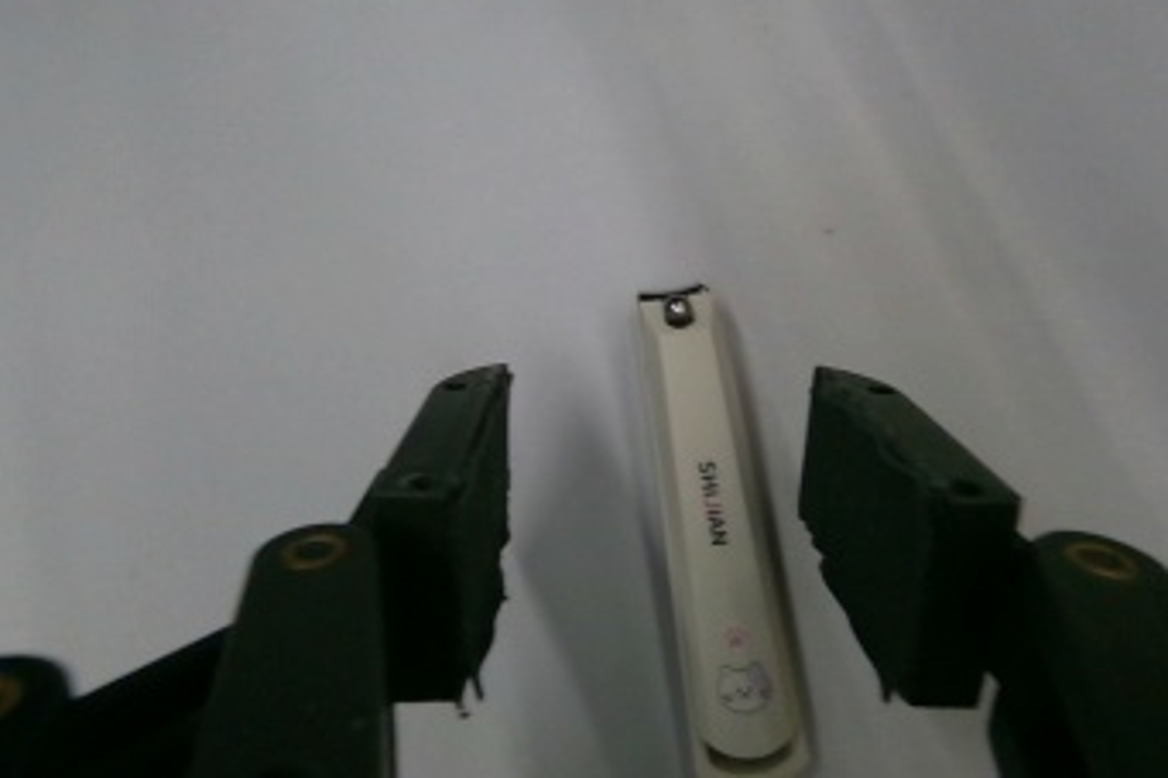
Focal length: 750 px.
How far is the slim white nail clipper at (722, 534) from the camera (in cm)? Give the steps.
Actual span ≈ 1.3 cm
Opposite edges: (667, 542), (762, 529)
Span in pixels = √((762 − 667)² + (542 − 529)²) = 96 px
Distance = focal length × actual span ÷ span in pixels = 750 × 1.3 ÷ 96 = 10.2 cm
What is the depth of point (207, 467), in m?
0.12
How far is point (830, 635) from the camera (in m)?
0.11
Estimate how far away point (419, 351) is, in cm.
12.8
